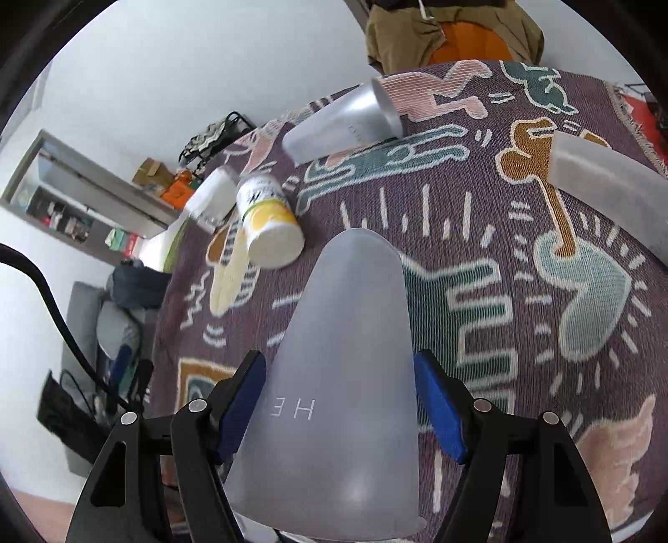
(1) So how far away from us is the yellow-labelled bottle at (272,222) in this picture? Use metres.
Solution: About 0.247 m
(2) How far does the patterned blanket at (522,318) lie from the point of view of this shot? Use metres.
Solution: About 0.165 m
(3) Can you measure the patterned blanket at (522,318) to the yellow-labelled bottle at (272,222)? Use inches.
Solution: About 9.6 in
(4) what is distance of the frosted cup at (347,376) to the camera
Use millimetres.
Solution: About 99 mm
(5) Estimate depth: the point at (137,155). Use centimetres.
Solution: About 163.7 cm
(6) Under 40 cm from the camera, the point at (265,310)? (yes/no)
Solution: Yes
